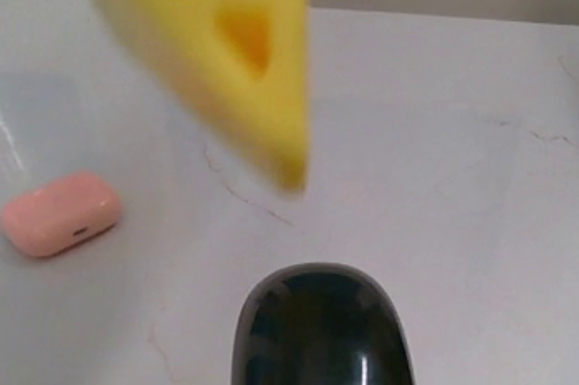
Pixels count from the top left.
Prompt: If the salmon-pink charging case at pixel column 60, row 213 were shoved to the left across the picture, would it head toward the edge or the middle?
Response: the edge

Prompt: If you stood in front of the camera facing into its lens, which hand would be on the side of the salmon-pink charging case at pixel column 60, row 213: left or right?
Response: right

